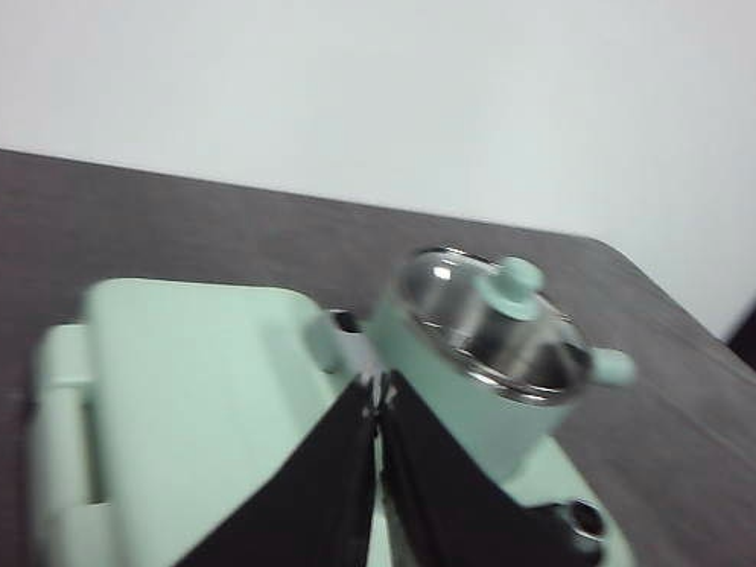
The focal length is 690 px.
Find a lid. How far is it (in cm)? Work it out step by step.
Pixel: (479, 310)
Edges: (427, 249), (570, 392)
Span in pixels = sqrt((570 - 427)**2 + (392 - 249)**2) = 202 px
True span ~ 14.1 cm
Distance = focal length * true span / span in pixels = 690 * 14.1 / 202 = 48.2 cm
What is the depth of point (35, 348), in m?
0.488
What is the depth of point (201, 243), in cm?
68.3
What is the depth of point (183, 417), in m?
0.371
